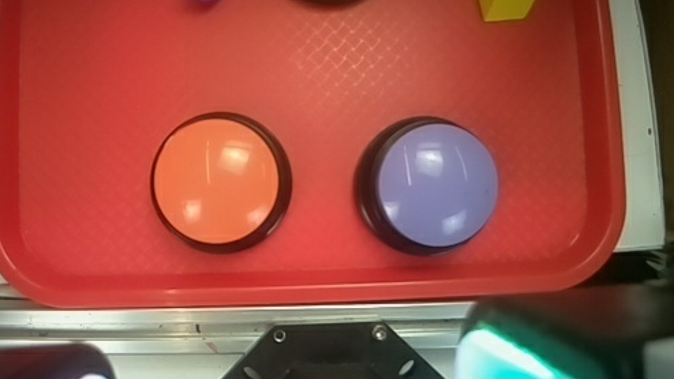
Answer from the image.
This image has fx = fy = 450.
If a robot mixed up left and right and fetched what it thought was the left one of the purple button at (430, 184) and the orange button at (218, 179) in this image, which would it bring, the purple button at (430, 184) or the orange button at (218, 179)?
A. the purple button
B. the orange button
A.

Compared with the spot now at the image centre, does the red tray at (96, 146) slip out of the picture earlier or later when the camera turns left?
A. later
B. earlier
A.

